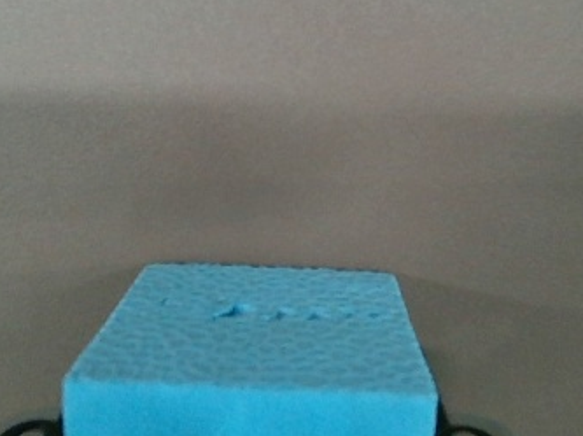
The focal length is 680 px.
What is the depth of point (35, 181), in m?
0.154
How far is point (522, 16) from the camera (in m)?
0.147
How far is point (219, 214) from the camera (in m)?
0.157
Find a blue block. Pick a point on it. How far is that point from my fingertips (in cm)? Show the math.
Where the fingertips would meet: at (265, 397), depth: about 16.4 cm
Blue block: at (223, 359), depth: about 11.6 cm
Ahead = object depth - fingertip depth = 11.6 - 16.4 = -4.8 cm
Right of the fingertips: about -0.4 cm
Down from the fingertips: about -2.5 cm
Total distance = sqrt(ahead^2 + right^2 + down^2) = sqrt((-4.8)^2 + (-0.4)^2 + (-2.5)^2) = 5.4 cm
